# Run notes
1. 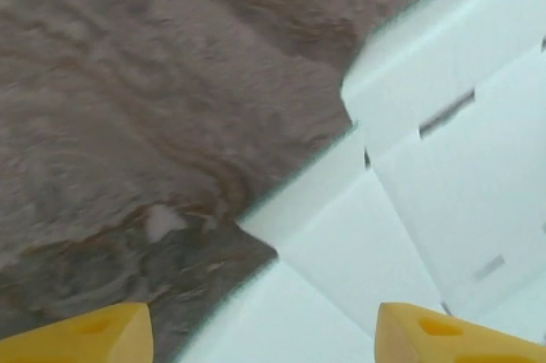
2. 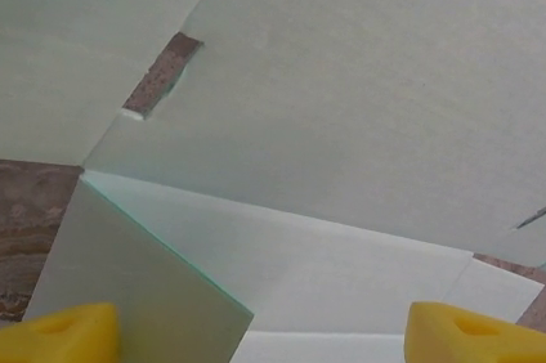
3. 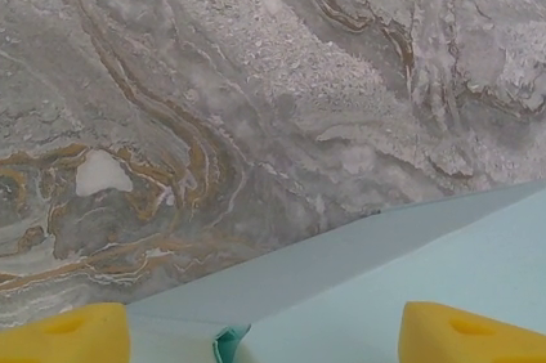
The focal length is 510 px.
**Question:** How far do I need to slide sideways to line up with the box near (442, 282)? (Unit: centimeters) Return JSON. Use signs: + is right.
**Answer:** {"right_cm": 4.5}

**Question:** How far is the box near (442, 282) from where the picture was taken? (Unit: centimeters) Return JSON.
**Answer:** {"estimate_cm": 12.7}

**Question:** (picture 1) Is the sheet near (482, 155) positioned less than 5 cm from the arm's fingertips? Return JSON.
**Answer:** {"estimate": false}

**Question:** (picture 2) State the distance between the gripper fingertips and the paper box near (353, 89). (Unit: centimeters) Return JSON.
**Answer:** {"estimate_cm": 5.1}

